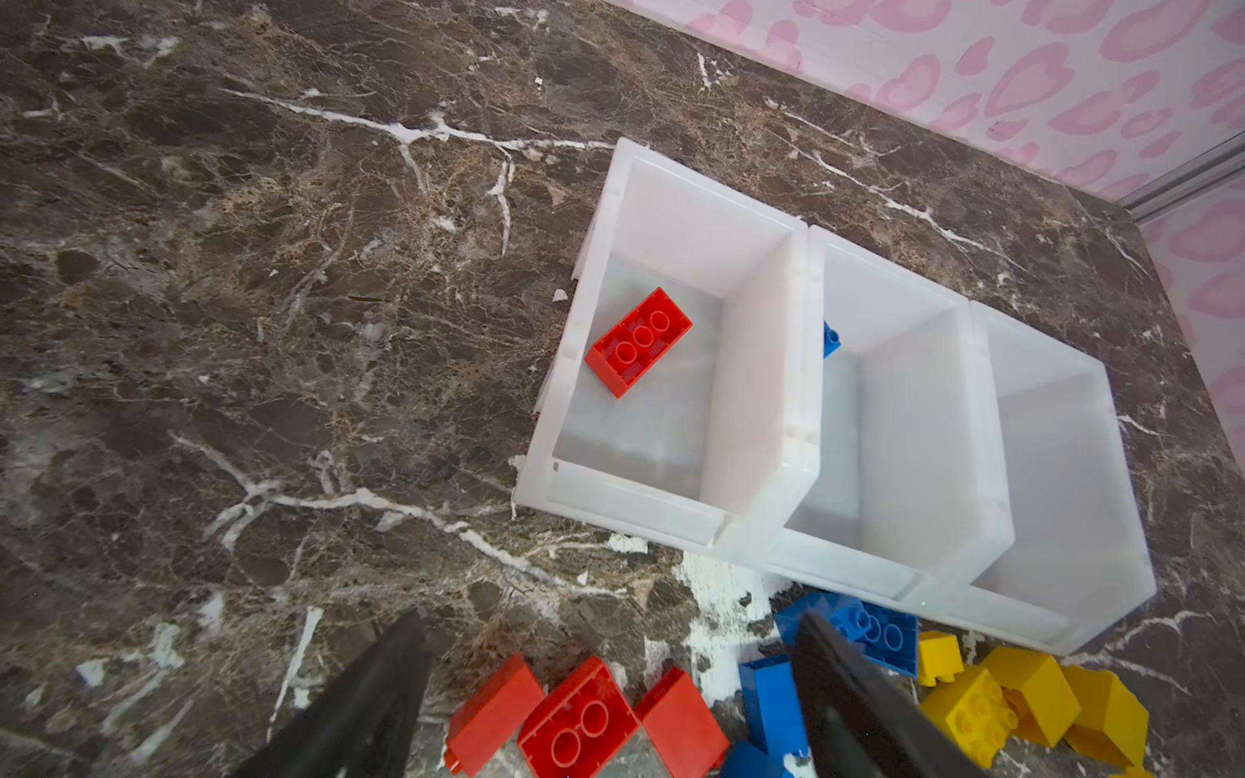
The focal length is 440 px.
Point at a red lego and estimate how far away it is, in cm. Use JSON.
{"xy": [624, 354], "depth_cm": 26.6}
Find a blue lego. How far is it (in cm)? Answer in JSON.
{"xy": [771, 703], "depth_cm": 23.1}
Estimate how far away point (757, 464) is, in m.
0.22
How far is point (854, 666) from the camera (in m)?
0.07
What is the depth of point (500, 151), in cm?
30.7
